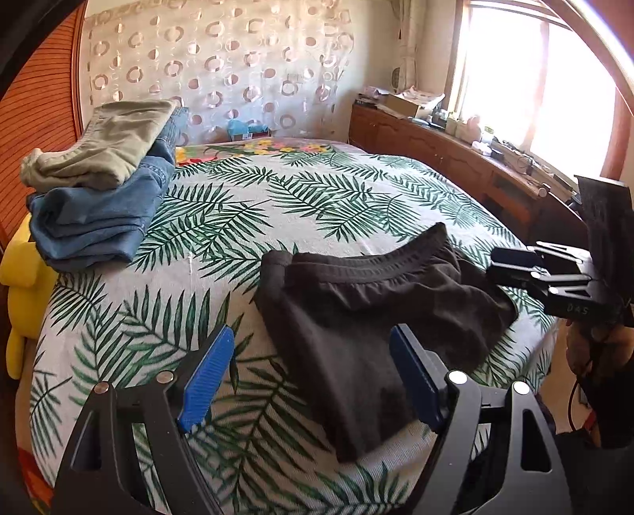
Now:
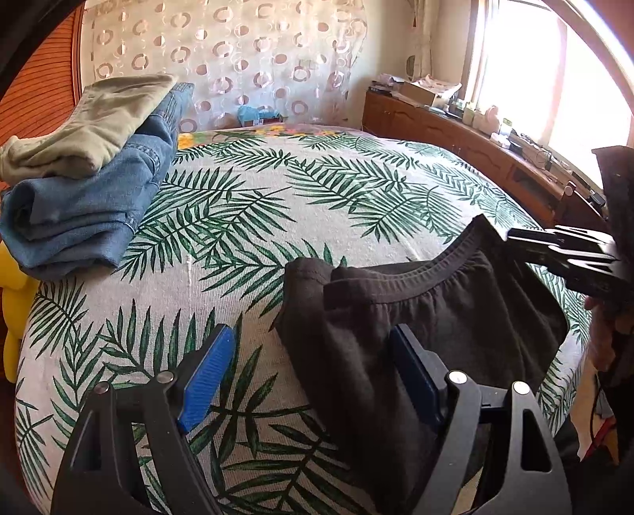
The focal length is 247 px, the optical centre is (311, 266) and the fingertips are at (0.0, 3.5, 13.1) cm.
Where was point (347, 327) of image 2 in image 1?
[303, 298]
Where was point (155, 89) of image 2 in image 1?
[158, 115]
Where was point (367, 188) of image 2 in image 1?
[334, 199]
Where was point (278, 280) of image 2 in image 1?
[257, 269]
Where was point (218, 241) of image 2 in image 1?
[212, 242]
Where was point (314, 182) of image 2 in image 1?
[290, 195]
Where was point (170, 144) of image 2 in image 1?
[173, 164]
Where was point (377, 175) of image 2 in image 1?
[345, 187]
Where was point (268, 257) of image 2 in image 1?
[250, 253]
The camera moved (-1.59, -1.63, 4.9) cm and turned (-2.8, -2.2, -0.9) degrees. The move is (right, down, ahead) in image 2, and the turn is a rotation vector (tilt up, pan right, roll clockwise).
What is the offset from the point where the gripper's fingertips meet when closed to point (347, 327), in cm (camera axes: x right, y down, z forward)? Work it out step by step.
In image 1: (303, 298)
Lens distortion: small
With the camera's turn undone = (303, 298) rotated by (2.8, 2.2, 0.9) degrees = (312, 286)
Disparity in y = 286 - 327 = -41 px
Pixels from centre = 286 - 266 = 20 px
Depth = (focal length * move down - pixels from centre * move ahead) / disparity = (247 * (-1.63) - 20 * 4.9) / (-41) = (-402.61 - 98) / (-41) = -500.61 / (-41) = 12.2 cm
Right of the camera = (x - centre x) * depth / focal length = (347 - 311) * 12.2 / 247 = 1.8 cm
Down from the camera = (y - centre y) * depth / focal length = (327 - 266) * 12.2 / 247 = 3.0 cm
Offset = (right, down, depth) - fingertips = (1.8, 3.0, 12.2) - (0.0, 3.5, 13.1) = (1.8, -0.5, -0.9) cm
Would the fingertips close on that exact spot? yes
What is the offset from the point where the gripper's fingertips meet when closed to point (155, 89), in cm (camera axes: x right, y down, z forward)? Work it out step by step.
In image 1: (158, 115)
Lens distortion: too large to triangulate
Depth by eye: about 16.0 cm
Right of the camera: about -15.6 cm
Down from the camera: about -17.8 cm
Offset = (right, down, depth) - fingertips = (-15.6, -17.8, 16.0) - (0.0, 3.5, 13.1) = (-15.6, -21.3, 2.9) cm
Would the fingertips close on that exact spot? no
